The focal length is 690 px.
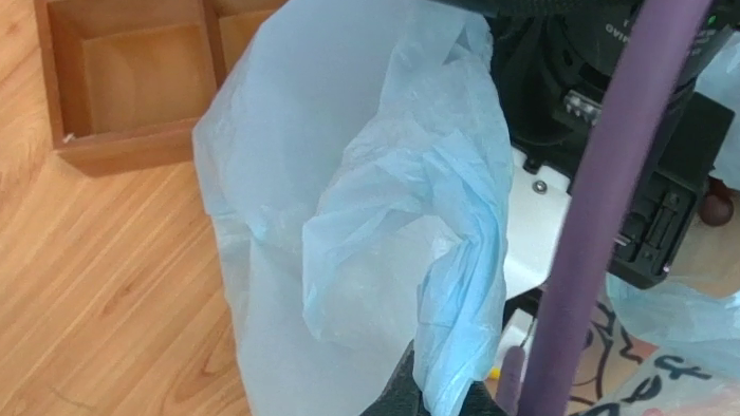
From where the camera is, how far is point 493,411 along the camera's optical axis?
10.1 cm

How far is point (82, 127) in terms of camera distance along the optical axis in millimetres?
419

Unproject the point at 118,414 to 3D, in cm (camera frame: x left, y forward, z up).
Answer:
(14.4, 40.1, -12.0)

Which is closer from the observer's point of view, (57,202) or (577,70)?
(577,70)

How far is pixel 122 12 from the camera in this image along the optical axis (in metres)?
0.430

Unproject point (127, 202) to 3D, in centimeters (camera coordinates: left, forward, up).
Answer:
(14.4, 43.1, 0.2)

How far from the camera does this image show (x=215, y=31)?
0.438 metres

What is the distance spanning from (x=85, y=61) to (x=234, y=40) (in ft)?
0.297

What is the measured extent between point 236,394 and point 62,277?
124 millimetres

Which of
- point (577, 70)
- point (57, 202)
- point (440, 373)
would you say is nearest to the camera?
point (440, 373)

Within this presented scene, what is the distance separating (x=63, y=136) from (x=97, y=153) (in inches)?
0.74

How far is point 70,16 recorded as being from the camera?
0.422m

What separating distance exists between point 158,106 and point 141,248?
0.088 meters

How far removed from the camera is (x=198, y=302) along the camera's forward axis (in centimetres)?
41.5

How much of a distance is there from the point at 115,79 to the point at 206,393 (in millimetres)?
199

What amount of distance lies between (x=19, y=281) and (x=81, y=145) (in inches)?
3.90

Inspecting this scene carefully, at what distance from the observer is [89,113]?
1.432 feet

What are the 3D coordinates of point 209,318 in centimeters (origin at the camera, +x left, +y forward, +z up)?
(9.3, 41.3, -6.6)

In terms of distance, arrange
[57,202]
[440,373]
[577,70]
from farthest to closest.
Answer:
[57,202] > [577,70] > [440,373]

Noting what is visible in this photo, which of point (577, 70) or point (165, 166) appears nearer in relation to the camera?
point (577, 70)

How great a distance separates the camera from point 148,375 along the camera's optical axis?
406mm

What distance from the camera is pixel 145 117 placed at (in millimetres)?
439
